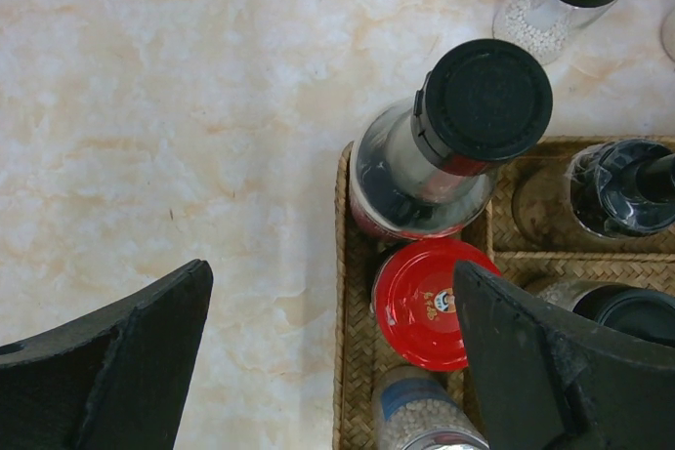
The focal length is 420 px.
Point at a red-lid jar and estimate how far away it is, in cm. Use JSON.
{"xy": [413, 301], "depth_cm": 20.9}
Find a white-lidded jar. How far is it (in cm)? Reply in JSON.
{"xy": [422, 423], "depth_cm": 22.1}
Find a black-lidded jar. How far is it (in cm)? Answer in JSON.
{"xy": [434, 147], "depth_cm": 10.7}
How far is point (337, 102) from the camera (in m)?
0.364
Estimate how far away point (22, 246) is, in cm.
36.2
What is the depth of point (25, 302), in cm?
35.7
